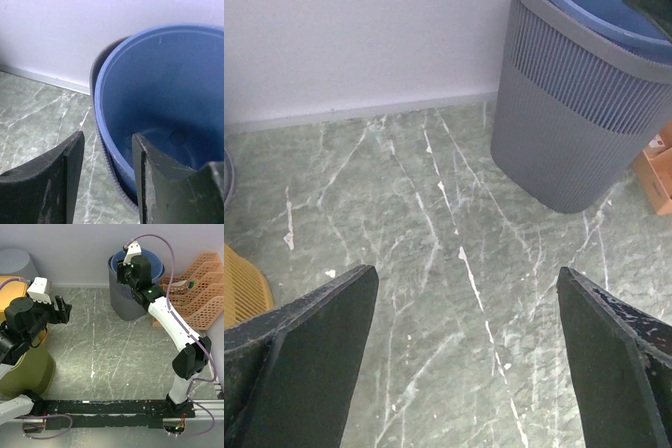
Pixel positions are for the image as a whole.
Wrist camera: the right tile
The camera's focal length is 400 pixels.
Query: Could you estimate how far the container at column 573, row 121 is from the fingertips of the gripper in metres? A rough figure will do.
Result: around 0.37 meters
